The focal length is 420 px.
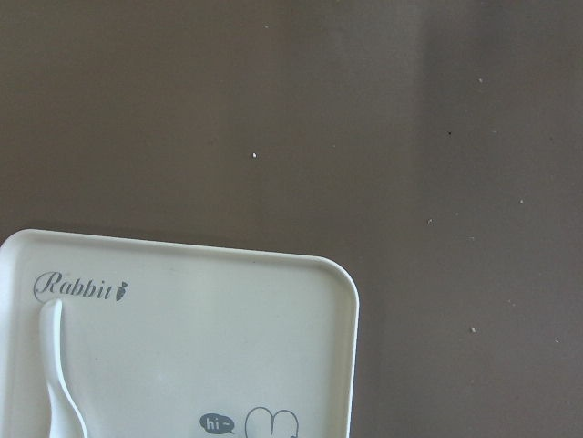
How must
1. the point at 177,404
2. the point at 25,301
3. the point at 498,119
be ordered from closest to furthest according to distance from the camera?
the point at 498,119, the point at 177,404, the point at 25,301

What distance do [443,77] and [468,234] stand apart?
0.118m

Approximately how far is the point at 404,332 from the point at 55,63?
368mm

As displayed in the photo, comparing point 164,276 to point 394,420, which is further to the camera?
point 164,276

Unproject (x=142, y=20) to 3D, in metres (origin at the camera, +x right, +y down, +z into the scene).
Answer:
(-0.126, -0.166, 0.354)

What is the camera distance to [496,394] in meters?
0.304

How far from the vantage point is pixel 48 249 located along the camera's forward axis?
362 mm

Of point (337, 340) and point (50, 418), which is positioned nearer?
point (337, 340)

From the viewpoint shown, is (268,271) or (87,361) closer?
(268,271)

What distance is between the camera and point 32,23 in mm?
371

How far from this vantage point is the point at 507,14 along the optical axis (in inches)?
12.07

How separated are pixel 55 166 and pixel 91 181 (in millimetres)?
37

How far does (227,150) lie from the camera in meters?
0.340

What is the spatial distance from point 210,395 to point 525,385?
0.236 m

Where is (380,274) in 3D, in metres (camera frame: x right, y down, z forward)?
(0.066, 0.043, 0.318)

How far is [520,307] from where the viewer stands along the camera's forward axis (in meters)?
0.302

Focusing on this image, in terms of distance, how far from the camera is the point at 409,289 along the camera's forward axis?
31.5 cm

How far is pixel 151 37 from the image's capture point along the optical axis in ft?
1.156

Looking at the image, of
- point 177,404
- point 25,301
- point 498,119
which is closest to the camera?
point 498,119

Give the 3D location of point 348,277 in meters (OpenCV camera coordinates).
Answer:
(0.042, 0.045, 0.315)

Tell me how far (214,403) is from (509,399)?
0.727ft

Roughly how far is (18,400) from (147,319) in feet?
0.466

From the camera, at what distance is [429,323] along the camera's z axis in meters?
0.312
